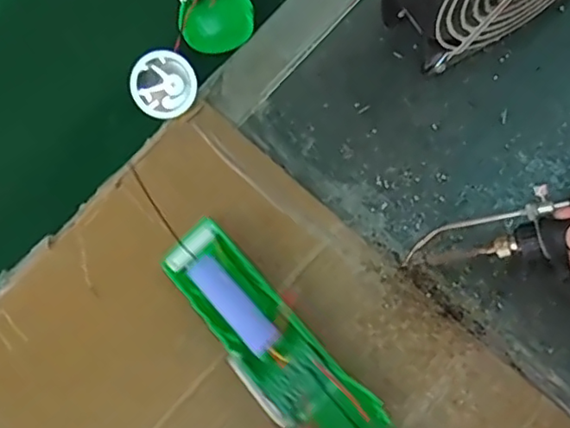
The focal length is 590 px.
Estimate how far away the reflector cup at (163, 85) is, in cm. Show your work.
Opposite edges: (163, 49), (163, 121)
Real size: about 5.1 cm
Apparent size = 121 - 49 = 72 px
Depth = focal length * real size / apparent size = 590 * 5.1 / 72 = 41.8 cm
